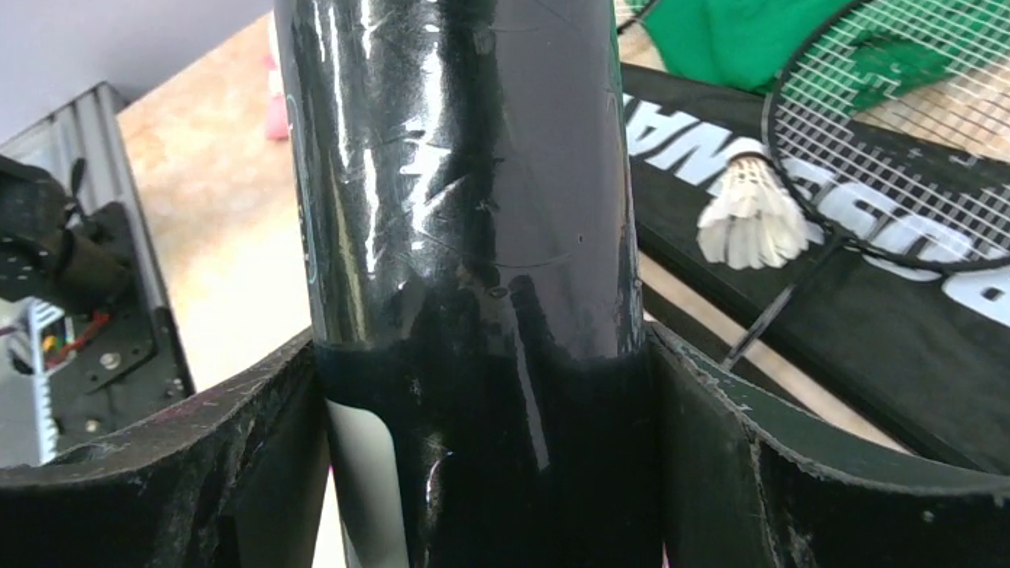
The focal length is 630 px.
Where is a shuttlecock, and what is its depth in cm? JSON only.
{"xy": [754, 226], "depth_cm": 39.4}
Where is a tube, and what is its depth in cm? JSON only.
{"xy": [447, 19], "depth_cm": 9.6}
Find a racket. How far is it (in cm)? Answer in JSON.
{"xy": [945, 106], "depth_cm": 40.4}
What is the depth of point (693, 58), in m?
0.49
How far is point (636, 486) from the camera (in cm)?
10.9
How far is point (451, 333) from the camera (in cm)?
9.7
